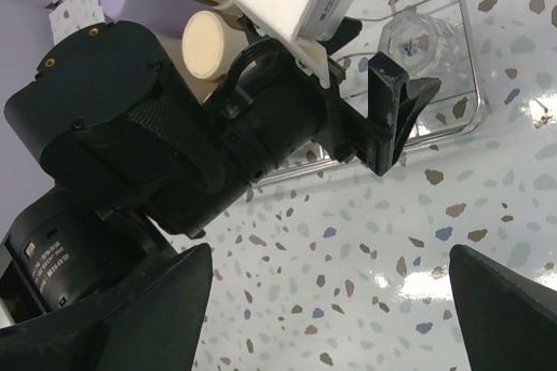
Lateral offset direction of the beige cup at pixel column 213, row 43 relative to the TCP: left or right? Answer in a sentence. In the photo, the beige cup at pixel column 213, row 43 is found to the left of the gripper.
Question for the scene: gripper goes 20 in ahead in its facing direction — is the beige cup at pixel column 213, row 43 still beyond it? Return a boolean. False
